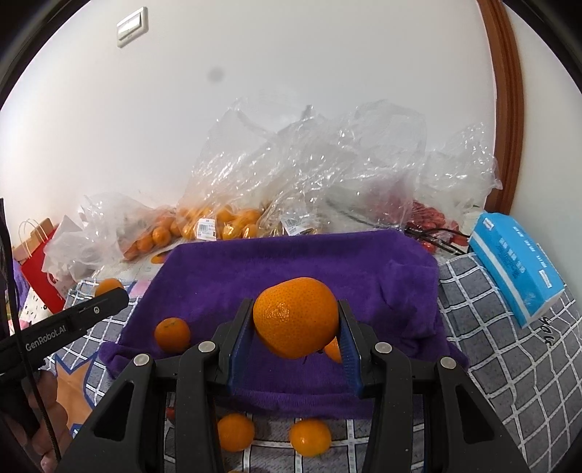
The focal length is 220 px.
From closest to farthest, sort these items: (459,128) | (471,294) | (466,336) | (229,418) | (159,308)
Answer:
1. (229,418)
2. (466,336)
3. (471,294)
4. (159,308)
5. (459,128)

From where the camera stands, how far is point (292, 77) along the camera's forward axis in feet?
1.01

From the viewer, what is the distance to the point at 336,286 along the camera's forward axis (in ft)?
0.86

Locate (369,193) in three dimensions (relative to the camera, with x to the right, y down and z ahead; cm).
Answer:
(9.7, -7.0, 27.5)

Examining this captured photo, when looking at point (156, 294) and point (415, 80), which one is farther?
point (415, 80)

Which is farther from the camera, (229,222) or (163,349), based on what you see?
(229,222)

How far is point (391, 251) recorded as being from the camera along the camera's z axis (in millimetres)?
263

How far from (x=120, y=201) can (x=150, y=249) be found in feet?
0.40

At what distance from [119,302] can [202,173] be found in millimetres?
269

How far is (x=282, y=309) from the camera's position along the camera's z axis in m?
0.09

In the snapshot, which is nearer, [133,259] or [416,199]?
[416,199]

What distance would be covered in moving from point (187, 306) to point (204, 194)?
201 mm

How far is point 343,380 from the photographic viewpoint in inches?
6.59

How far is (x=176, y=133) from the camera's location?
0.37 meters

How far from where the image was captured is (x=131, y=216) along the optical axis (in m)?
0.32

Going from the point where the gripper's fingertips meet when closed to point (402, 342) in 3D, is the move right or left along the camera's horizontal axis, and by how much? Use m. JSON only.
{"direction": "right", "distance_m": 0.103}

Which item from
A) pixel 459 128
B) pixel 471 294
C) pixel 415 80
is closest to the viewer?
pixel 471 294

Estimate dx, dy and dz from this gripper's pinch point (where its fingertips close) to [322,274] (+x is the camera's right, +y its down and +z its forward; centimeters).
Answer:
(3.4, -0.3, 15.0)

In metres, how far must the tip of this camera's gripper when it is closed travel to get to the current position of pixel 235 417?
0.11

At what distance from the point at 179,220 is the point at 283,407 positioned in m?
0.38

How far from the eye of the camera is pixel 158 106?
328 millimetres

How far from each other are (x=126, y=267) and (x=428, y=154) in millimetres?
637

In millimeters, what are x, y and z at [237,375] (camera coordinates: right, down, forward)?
(-21, 47, 71)

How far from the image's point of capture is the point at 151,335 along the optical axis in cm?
21.7

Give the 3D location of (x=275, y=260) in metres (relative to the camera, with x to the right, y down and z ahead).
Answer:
(-0.026, 0.017, 0.305)

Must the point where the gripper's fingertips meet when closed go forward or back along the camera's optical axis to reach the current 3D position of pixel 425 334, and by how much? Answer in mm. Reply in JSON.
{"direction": "forward", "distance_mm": 33}

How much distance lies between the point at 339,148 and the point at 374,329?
213mm
